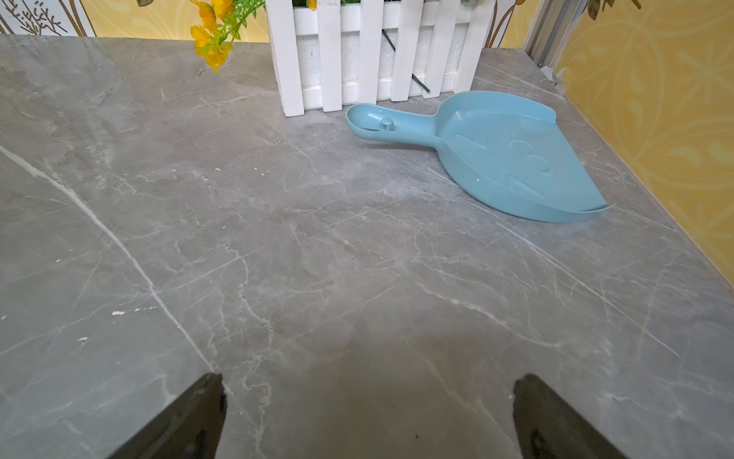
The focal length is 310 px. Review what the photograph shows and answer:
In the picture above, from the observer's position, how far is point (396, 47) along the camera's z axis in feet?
0.904

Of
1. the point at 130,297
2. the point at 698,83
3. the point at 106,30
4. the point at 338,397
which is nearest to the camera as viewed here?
the point at 338,397

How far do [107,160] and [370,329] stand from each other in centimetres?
24.4

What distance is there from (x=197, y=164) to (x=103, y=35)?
0.316 metres

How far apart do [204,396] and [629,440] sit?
19.1cm

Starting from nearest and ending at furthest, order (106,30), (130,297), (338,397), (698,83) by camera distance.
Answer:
(338,397), (130,297), (698,83), (106,30)

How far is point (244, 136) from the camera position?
27.2cm

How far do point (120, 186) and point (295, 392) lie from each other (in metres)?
0.196

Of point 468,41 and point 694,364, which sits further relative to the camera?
point 468,41

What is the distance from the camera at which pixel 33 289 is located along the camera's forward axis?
177 millimetres

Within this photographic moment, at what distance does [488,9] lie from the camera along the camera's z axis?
274mm

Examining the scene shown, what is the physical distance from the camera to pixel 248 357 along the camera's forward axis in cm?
16.4

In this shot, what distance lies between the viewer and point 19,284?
0.585ft

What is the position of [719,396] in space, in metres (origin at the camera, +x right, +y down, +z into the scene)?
(0.187, 0.082, 0.170)

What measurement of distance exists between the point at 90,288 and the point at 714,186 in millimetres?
476

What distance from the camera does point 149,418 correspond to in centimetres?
14.6

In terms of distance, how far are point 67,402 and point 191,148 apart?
7.05 inches

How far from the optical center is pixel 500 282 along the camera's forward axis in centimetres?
20.1

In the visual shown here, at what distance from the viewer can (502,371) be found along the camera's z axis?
0.169 meters

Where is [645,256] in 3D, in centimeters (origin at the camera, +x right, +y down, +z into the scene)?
(19.7, 1.8, 22.2)

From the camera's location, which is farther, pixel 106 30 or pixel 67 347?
pixel 106 30

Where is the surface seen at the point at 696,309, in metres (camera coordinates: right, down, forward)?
(0.209, 0.047, 0.200)

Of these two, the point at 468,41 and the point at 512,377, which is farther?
the point at 468,41
